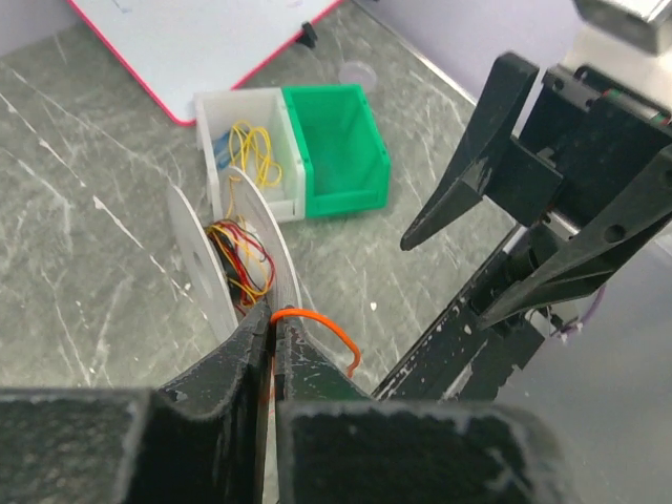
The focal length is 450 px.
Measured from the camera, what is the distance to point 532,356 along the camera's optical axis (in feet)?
2.122

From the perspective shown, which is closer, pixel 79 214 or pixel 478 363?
pixel 79 214

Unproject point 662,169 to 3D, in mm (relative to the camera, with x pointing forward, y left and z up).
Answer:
(213, -144, 36)

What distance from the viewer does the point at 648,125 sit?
0.221 meters

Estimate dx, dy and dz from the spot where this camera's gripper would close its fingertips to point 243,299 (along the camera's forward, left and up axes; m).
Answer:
(0.305, 0.075, -0.030)

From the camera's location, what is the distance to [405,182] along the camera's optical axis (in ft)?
2.352

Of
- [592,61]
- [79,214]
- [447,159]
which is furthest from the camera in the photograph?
[447,159]

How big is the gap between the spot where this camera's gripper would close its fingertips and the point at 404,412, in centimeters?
11.7

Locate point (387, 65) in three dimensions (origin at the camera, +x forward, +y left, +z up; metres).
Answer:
(0.813, -0.090, 0.330)

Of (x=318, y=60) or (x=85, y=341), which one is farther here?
(x=318, y=60)

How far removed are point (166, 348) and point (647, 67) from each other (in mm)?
498

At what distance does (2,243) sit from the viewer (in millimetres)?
514

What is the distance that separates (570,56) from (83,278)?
0.529 m

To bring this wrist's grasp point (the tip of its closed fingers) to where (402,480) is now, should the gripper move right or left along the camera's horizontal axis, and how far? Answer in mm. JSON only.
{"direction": "right", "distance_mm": 24}

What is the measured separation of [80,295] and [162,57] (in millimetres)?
357

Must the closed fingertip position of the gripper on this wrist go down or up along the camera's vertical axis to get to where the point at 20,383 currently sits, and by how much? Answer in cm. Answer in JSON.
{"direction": "down", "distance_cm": 12.6}

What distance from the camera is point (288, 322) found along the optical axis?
0.117 metres

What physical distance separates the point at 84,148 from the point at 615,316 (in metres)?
0.810

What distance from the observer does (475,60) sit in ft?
2.781

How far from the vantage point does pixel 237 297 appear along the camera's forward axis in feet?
1.482

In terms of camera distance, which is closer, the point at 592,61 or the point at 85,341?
the point at 592,61

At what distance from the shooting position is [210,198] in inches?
24.13

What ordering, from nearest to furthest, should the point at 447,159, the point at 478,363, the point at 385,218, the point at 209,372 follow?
the point at 209,372, the point at 478,363, the point at 385,218, the point at 447,159

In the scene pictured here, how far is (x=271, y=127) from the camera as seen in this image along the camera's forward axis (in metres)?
0.647

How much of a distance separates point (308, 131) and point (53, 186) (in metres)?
0.370

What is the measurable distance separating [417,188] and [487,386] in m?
0.304

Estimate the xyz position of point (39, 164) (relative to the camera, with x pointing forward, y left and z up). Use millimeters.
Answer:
(567, 394, 117)
